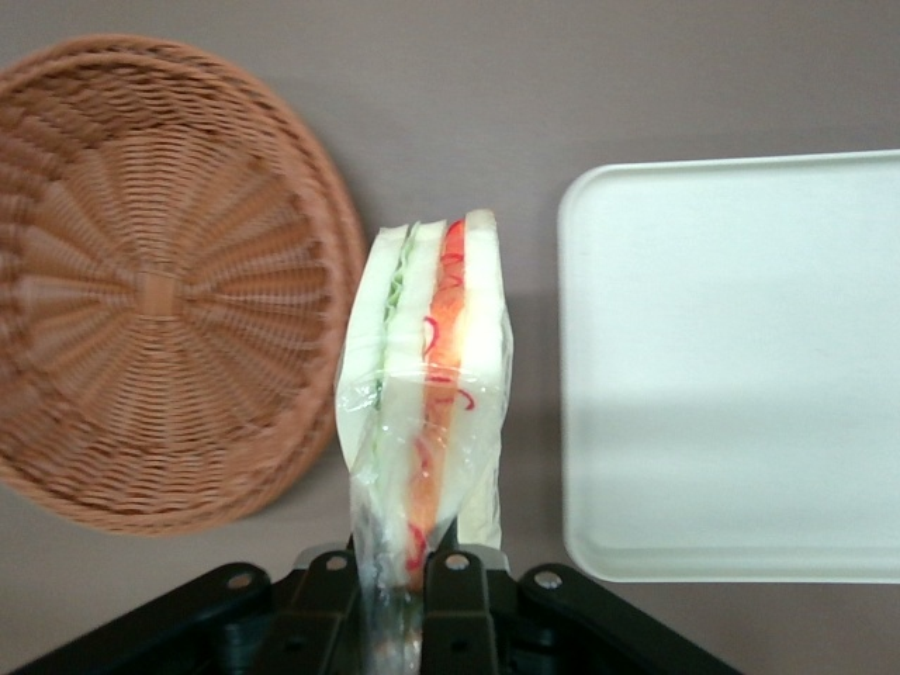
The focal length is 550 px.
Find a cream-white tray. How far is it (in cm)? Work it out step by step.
Pixel: (730, 366)
Edges: (729, 159), (729, 581)
Apparent size = 581 - 159 = 422 px
Real size: about 26.9 cm
Distance from the camera = focal length * real size / apparent size = 550 * 26.9 / 422 = 35.1 cm
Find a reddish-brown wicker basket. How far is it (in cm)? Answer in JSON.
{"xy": [148, 280], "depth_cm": 35.7}
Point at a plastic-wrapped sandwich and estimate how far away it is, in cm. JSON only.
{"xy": [426, 408], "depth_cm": 14.4}
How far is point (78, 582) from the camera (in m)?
0.398
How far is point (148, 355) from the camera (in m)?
0.363
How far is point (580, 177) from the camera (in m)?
0.334
